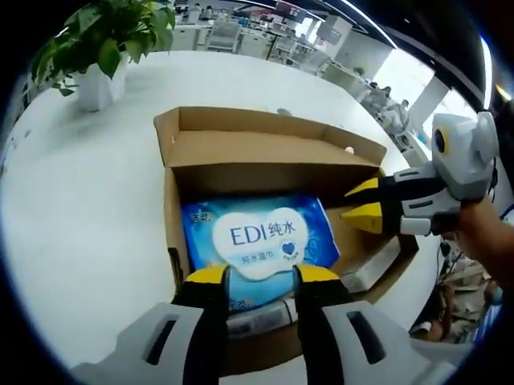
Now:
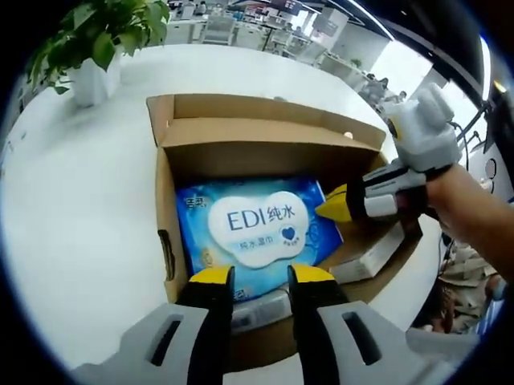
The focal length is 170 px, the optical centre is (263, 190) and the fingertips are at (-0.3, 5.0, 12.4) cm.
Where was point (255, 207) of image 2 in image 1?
[257, 223]
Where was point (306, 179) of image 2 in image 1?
[307, 195]
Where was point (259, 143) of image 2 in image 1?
[262, 164]
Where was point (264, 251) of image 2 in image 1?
[265, 265]
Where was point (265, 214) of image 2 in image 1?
[266, 230]
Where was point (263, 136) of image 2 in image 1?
[266, 156]
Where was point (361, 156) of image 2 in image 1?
[361, 172]
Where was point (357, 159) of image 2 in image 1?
[357, 176]
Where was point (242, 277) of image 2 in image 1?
[244, 289]
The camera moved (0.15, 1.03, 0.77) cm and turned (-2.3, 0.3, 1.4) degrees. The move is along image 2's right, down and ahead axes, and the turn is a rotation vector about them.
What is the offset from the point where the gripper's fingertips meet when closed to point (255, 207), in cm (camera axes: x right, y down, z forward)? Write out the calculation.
In image 1: (257, 223)
Lens distortion: small
With the camera's turn undone = (257, 223) rotated by (2.3, -0.3, -1.4) degrees = (257, 216)
Disparity in y = 216 − 207 = 9 px, too small to triangulate
Estimated depth ≈ 16.7 cm
Right of the camera = (x − centre x) × depth ÷ focal length = (255 − 263) × 16.7 ÷ 170 = -0.8 cm
Down from the camera = (y − centre y) × depth ÷ focal length = (207 − 190) × 16.7 ÷ 170 = 1.7 cm
From the fingertips = (right, down, depth) − fingertips = (-0.8, 1.7, 16.7) − (-0.3, 5.0, 12.4) = (-0.5, -3.3, 4.3) cm
If I closed now, would that point be between the fingertips? no
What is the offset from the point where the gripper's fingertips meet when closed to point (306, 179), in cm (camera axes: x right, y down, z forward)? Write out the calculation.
In image 1: (307, 195)
Lens distortion: small
With the camera's turn undone = (307, 195) rotated by (2.3, -0.3, -1.4) degrees = (306, 187)
Disparity in y = 187 − 179 = 8 px, too small to triangulate
Estimated depth ≈ 21.0 cm
Right of the camera ≈ 5.5 cm
Down from the camera ≈ -1.5 cm
From the fingertips = (right, down, depth) − fingertips = (5.5, -1.5, 21.0) − (-0.3, 5.0, 12.4) = (5.8, -6.5, 8.6) cm
If I closed now, would that point be between the fingertips? no
